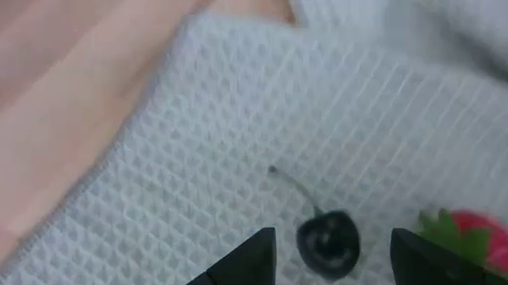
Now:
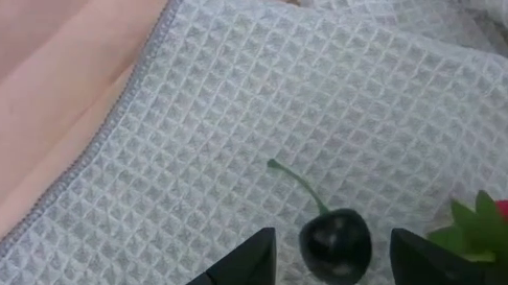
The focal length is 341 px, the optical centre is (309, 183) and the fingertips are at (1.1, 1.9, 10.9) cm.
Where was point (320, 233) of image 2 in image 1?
[314, 232]
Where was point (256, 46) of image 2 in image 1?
[259, 64]
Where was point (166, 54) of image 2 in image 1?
[177, 71]
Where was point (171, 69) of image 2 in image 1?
[182, 84]
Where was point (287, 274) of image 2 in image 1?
[286, 268]
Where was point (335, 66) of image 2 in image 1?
[329, 82]
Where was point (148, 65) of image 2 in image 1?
[161, 80]
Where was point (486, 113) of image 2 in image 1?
[463, 128]
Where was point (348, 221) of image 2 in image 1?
[340, 222]
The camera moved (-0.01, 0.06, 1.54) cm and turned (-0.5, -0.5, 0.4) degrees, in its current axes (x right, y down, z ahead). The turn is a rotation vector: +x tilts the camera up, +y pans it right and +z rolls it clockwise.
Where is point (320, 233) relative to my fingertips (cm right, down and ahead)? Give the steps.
Same point in image 1: (314, 232)
Lens distortion: small
Corrected for the turn = (314, 232) rotated by (0.5, 0.5, -0.4) degrees = (317, 229)
Shift in y = 229 - 233 = -4 px, too small to triangulate
Depth ≈ 11.4 cm
Right of the camera = (x - centre x) · depth / focal length = (320 - 309) · 11.4 / 341 = 0.4 cm
Down from the camera = (y - centre y) · depth / focal length = (233 - 183) · 11.4 / 341 = 1.7 cm
Offset = (right, down, depth) - fingertips = (0.4, 1.7, 11.4) - (1.1, 1.9, 10.9) = (-0.7, -0.2, 0.5) cm
Between the fingers? maybe
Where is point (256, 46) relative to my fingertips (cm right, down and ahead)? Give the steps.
Same point in image 1: (259, 64)
Lens distortion: small
Corrected for the turn = (259, 64) rotated by (0.5, 0.5, -0.4) degrees = (261, 61)
Shift in y = 61 - 46 = 15 px
Pixels from centre = 61 - 183 = -122 px
Depth = (focal length · move down - pixels from centre · move ahead) / shift = (341 · 0.06 - (-122) · 1.54) / 15 = (20.46 - (-187.88)) / 15 = 208.34 / 15 = 13.9 cm
Right of the camera = (x - centre x) · depth / focal length = (256 - 309) · 13.9 / 341 = -2.2 cm
Down from the camera = (y - centre y) · depth / focal length = (46 - 183) · 13.9 / 341 = -5.6 cm
Offset = (right, down, depth) - fingertips = (-2.2, -5.6, 13.9) - (1.1, 1.9, 10.9) = (-3.3, -7.5, 3.0) cm
Between the fingers? no
